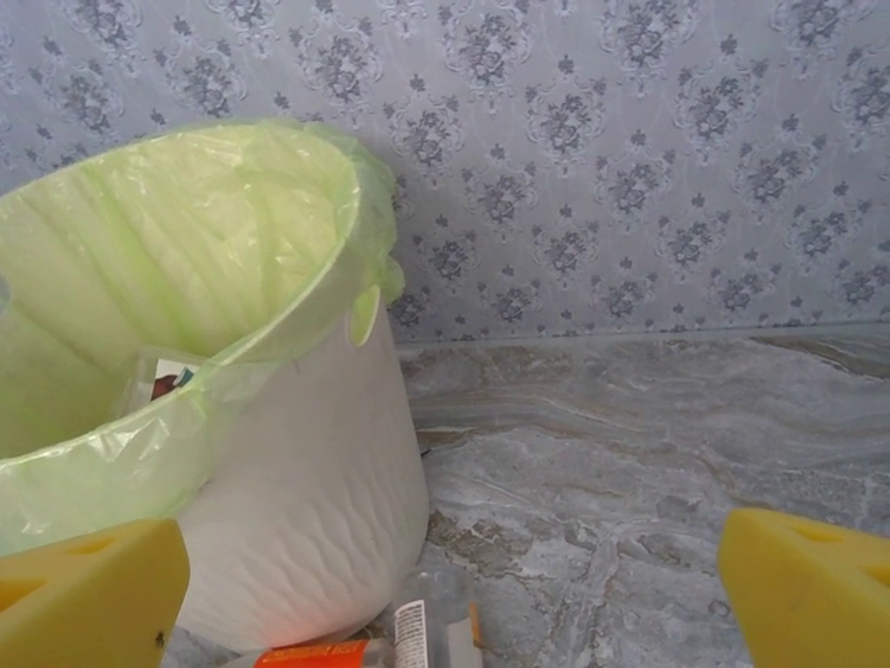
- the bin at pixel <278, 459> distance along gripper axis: 11.9 centimetres.
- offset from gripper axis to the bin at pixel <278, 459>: Left: 7.3 centimetres, down: 7.6 centimetres.
